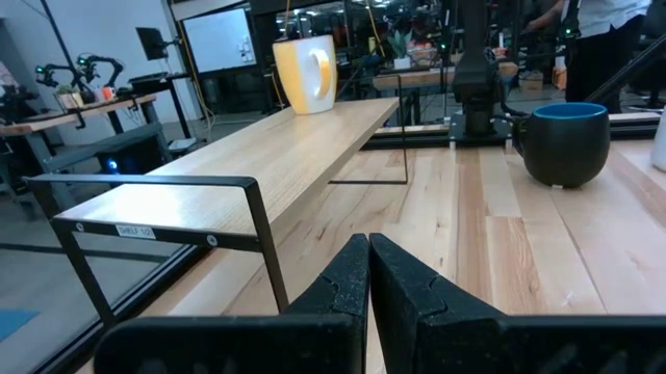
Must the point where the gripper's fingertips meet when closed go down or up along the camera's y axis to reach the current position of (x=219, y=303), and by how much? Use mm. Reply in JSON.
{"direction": "down", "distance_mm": 106}

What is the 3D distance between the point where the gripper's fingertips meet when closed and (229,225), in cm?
13.2

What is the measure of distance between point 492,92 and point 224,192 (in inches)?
23.25

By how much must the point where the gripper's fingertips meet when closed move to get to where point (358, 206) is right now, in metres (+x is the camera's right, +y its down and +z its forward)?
(0.025, 0.007, 0.429)

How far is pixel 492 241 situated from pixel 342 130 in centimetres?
22.1

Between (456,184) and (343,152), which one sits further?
(456,184)

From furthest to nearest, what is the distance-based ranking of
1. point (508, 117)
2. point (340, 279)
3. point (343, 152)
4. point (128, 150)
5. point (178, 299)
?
1. point (128, 150)
2. point (508, 117)
3. point (178, 299)
4. point (343, 152)
5. point (340, 279)

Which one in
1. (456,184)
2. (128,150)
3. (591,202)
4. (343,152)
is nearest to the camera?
(343,152)

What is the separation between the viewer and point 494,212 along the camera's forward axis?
0.457 meters

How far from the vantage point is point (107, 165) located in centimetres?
283.1

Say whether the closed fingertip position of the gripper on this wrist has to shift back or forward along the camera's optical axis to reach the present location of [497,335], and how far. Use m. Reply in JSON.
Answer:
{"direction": "back", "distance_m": 0.073}

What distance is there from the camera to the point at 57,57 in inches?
149.60

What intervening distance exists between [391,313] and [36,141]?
3.114m

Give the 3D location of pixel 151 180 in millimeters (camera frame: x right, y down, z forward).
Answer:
(-133, -7, 242)

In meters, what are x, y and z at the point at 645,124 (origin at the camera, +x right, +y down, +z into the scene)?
(0.577, -0.123, 0.622)

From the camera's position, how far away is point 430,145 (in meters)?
0.742

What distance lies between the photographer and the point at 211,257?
0.455 m

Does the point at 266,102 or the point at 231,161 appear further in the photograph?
the point at 266,102

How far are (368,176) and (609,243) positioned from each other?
38.0 centimetres

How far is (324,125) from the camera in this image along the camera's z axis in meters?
0.431

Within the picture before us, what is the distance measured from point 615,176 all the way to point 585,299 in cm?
29.8

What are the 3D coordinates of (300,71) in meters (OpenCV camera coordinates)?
(-0.049, -0.161, 0.457)

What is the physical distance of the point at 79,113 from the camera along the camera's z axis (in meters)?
2.198

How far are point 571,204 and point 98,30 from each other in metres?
5.096

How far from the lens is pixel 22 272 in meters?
2.108

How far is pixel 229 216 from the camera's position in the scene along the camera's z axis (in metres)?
0.226
